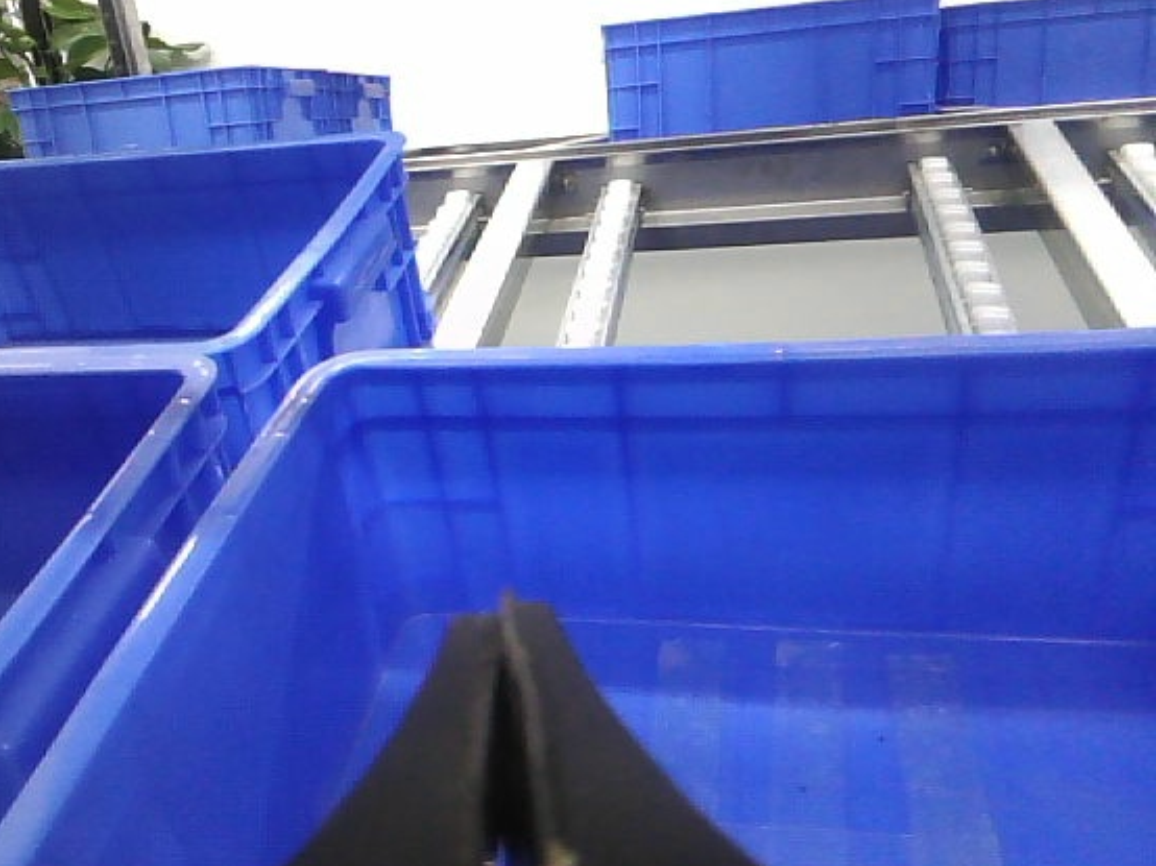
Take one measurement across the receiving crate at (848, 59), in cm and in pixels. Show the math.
True span ≈ 41.8 cm
Edge pixels: (607, 83), (938, 50)
Span in the image = √((938 − 607)² + (83 − 50)²) = 333 px
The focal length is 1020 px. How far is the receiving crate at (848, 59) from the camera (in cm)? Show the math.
Distance from the camera = focal length × true span ÷ span in the image = 1020 × 41.8 ÷ 333 = 128.0 cm
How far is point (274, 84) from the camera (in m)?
1.592
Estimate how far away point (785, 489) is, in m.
0.461
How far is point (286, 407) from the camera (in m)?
0.455
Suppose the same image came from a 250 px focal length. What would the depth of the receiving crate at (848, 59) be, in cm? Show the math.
Distance from the camera = focal length × true span ÷ span in the image = 250 × 41.8 ÷ 333 = 31.4 cm
